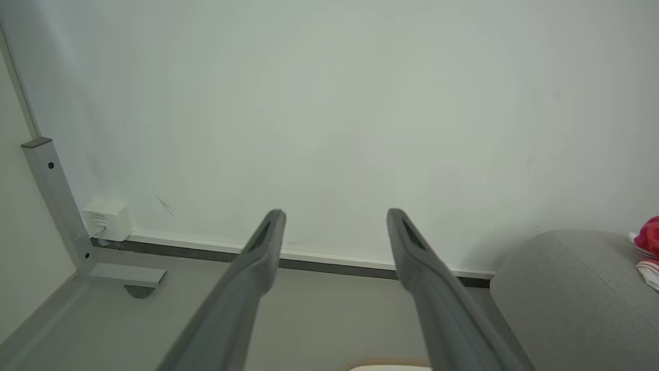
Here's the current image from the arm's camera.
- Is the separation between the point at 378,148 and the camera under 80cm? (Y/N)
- Y
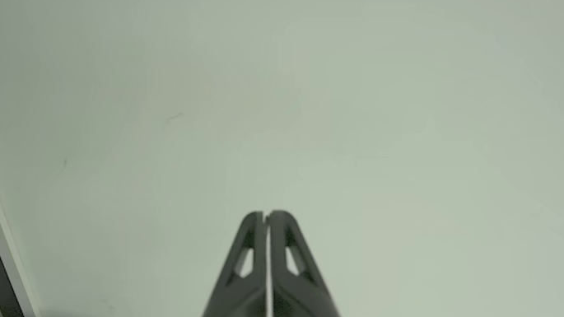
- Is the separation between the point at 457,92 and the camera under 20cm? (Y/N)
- N
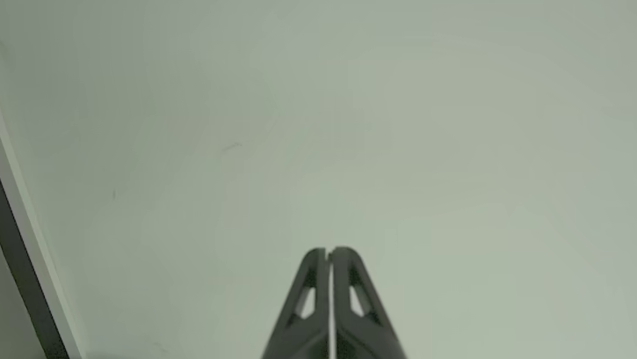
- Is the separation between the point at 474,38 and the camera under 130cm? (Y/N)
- Y
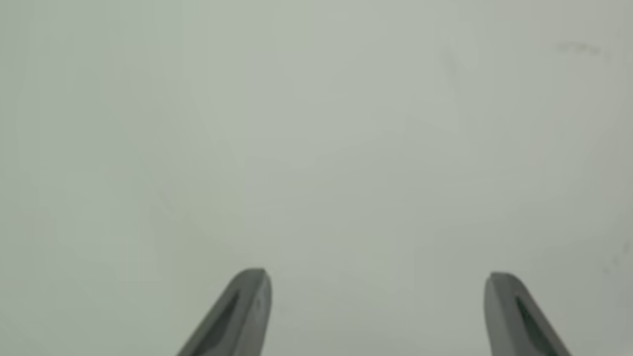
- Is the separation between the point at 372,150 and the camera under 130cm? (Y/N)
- Y
